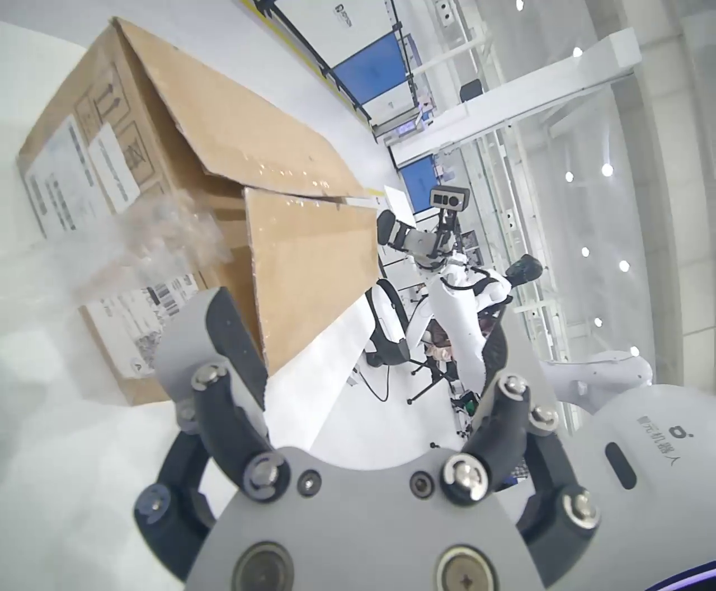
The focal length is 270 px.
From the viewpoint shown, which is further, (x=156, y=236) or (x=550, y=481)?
(x=156, y=236)

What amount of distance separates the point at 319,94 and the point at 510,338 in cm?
386.2

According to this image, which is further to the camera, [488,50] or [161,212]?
[488,50]

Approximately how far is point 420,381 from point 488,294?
2034 mm

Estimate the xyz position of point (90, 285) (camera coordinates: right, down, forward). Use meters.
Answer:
(-0.202, -0.008, 0.184)

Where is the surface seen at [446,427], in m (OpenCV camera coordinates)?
(1.181, 1.937, 3.881)

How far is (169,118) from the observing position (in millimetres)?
147

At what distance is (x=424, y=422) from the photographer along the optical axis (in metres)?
3.216

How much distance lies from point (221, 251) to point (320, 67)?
4327mm

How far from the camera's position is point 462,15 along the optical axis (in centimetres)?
428.2

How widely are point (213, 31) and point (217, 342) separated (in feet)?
7.683

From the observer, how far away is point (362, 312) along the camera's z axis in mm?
785

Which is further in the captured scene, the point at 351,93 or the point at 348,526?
the point at 351,93

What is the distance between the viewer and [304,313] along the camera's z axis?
0.213 meters

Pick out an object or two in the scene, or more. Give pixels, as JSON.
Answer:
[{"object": "box", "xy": [267, 167]}]

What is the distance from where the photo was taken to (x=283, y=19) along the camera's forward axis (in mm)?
2454

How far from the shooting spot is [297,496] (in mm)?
55

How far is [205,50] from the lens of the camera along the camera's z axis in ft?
4.589
